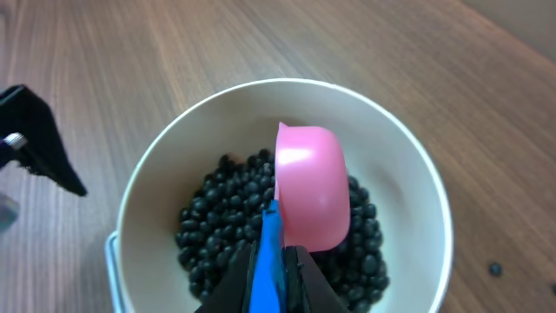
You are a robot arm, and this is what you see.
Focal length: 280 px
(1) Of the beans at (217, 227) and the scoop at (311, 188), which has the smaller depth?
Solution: The scoop.
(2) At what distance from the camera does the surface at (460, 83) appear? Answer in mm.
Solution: 293 millimeters.
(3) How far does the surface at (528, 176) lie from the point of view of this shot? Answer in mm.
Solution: 238 millimeters.
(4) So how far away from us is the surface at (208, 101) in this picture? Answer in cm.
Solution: 18.3 centimeters.
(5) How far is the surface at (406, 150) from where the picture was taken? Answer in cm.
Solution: 15.6 centimeters.
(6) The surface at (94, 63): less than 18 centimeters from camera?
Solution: No.
